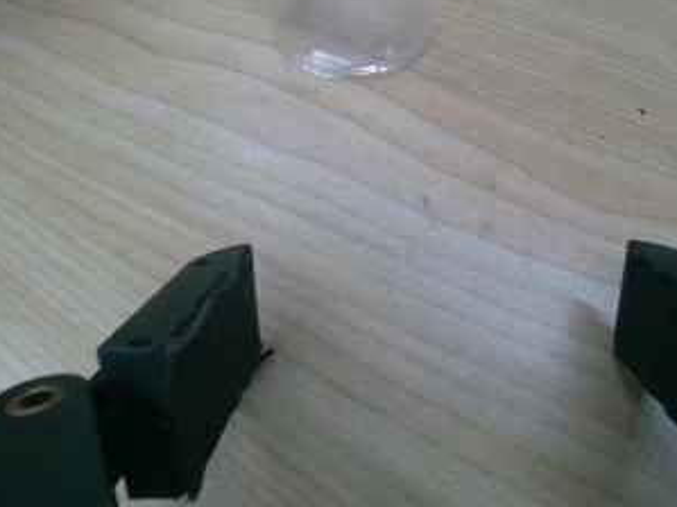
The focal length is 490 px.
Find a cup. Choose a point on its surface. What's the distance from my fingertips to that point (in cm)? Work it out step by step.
Where the fingertips would meet: pixel (434, 263), depth ~ 11.2 cm
Cup: pixel (352, 10), depth ~ 15.7 cm
Ahead = object depth - fingertip depth = 15.7 - 11.2 = 4.5 cm
Right of the fingertips ~ -2.3 cm
Down from the fingertips ~ -7.9 cm
Total distance = sqrt(ahead**2 + right**2 + down**2) = sqrt(4.5**2 + (-2.3)**2 + (-7.9)**2) = 9.4 cm
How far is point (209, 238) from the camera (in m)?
0.116
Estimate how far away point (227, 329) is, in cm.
7.5
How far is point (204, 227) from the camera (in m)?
0.117
